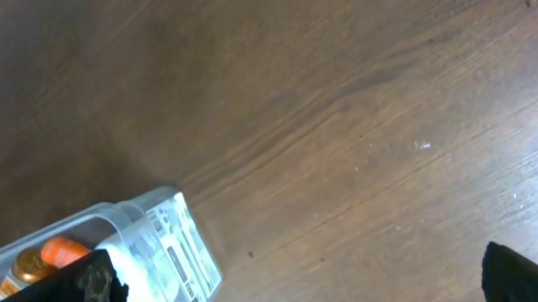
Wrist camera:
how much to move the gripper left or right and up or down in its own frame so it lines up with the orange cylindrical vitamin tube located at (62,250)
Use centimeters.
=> Left 22.0 cm, down 17.2 cm.
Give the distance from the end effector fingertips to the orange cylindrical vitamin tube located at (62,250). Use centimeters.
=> 34.1 cm.
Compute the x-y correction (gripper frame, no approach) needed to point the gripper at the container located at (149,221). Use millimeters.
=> Left 105 mm, down 101 mm.
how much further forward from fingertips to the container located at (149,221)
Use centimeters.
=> 15.1 cm.
